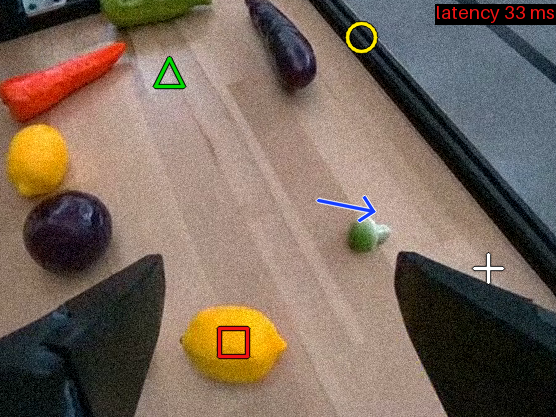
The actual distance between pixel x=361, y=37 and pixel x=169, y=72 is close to 22 cm.
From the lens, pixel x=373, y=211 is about 36 cm away.
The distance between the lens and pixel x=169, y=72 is 45 cm.
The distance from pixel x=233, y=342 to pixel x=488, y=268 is 22 cm.
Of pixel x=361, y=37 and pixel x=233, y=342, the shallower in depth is pixel x=233, y=342.
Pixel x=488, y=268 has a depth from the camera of 34 cm.
